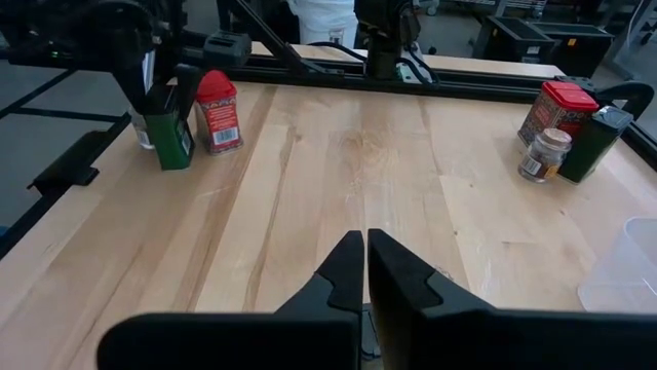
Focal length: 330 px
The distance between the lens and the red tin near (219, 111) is 38.1 cm.
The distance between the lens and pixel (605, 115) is 38.1 cm.
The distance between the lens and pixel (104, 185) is 36.8 cm.
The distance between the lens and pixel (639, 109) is 55.9 cm.
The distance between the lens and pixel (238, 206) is 35.8 cm.
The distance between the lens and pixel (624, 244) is 25.6 cm.
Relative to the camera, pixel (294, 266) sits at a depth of 30.6 cm.
